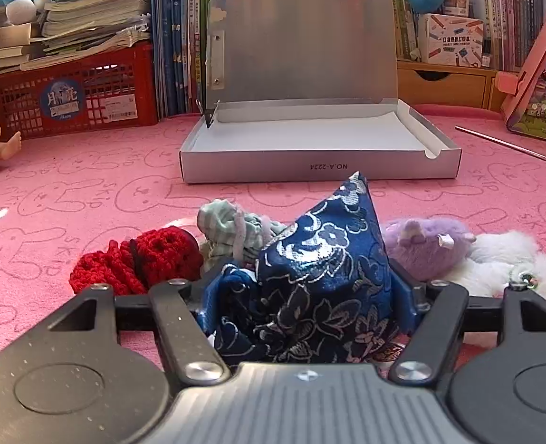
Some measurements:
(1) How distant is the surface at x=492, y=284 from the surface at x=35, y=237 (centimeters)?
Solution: approx. 35.7 cm
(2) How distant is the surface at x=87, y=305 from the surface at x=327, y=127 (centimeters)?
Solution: approx. 45.6 cm
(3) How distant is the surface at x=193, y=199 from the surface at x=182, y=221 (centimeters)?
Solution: approx. 3.8 cm
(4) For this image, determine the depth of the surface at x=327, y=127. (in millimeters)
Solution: approx. 494 mm
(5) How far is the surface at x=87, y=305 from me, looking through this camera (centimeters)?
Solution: approx. 8.7 cm
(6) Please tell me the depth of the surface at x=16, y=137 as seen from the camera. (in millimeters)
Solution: approx. 421 mm
